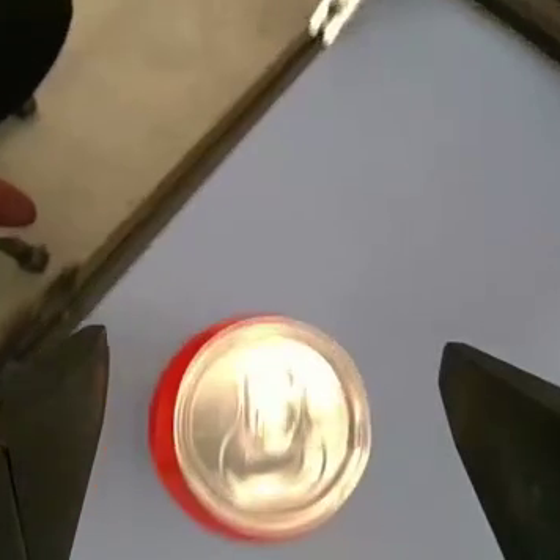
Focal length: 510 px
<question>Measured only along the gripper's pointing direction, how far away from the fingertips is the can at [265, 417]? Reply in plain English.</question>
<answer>It's 0.016 meters.</answer>
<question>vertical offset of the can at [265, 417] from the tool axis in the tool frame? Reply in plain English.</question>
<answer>Move 0.024 meters down.</answer>
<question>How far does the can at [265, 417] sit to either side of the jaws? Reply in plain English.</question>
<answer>Something like 0.004 meters to the left.</answer>
